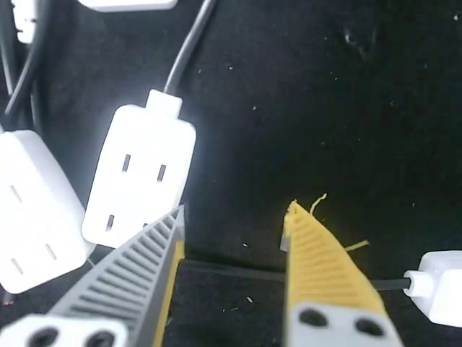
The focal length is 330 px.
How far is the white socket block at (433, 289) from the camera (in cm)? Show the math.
Real span ≈ 3.0 cm
Edge pixels: (433, 252), (433, 322)
Span in pixels = 322 - 252 = 70 px
Depth = focal length * real span / span in pixels = 330 * 3.0 / 70 = 14.1 cm
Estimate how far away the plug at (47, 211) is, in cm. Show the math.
Real span ≈ 4.7 cm
Edge pixels: (47, 148), (47, 280)
Span in pixels = 280 - 148 = 132 px
Depth = focal length * real span / span in pixels = 330 * 4.7 / 132 = 11.8 cm
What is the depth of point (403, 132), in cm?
13.7
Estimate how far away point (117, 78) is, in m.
0.124
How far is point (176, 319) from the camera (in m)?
0.153
